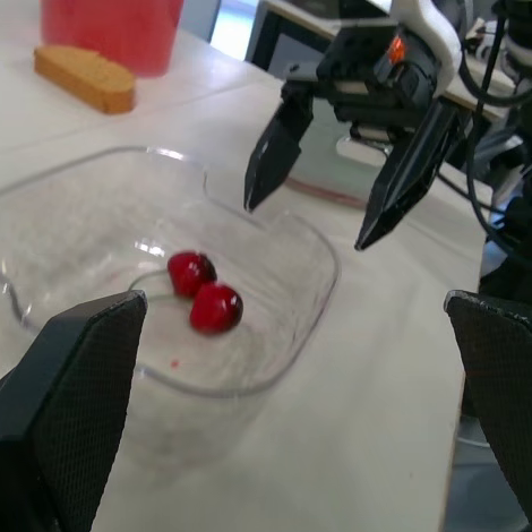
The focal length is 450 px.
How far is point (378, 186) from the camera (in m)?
0.197
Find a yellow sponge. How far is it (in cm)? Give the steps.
Location: (84, 77)
Edge pixels: (35, 48), (135, 101)
Apparent span = √((135 - 35)² + (101 - 48)²) = 113 px
Actual span ≈ 11.7 cm
Distance = focal length · actual span / apparent span = 450 · 11.7 / 113 = 46.6 cm
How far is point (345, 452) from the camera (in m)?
0.243
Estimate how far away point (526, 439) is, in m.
0.073
